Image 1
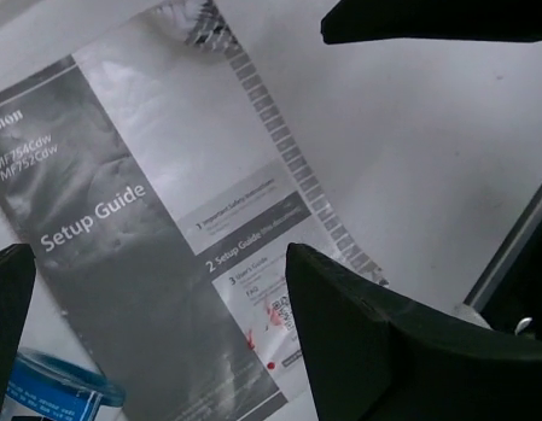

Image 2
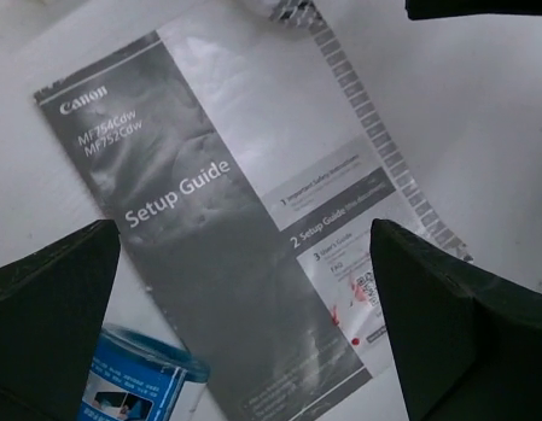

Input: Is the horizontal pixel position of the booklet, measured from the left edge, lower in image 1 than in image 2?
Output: yes
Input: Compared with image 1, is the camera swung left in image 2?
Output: yes
